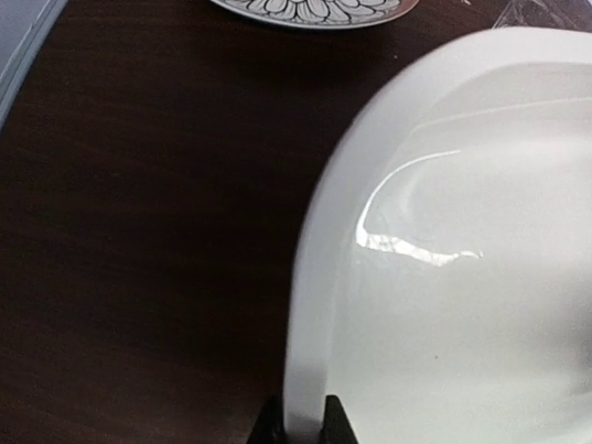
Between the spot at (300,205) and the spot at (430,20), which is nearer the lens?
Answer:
The spot at (300,205).
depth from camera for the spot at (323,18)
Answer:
The spot at (323,18) sits about 249 mm away.
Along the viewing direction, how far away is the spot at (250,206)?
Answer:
It's about 214 mm away.
